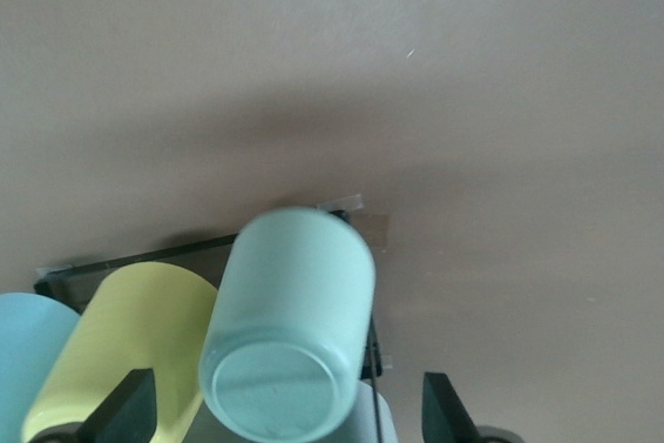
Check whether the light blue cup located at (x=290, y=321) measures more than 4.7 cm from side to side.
yep
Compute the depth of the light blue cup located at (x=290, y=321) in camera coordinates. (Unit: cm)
about 16.5 cm
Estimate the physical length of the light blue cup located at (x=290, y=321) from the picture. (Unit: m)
about 0.101 m
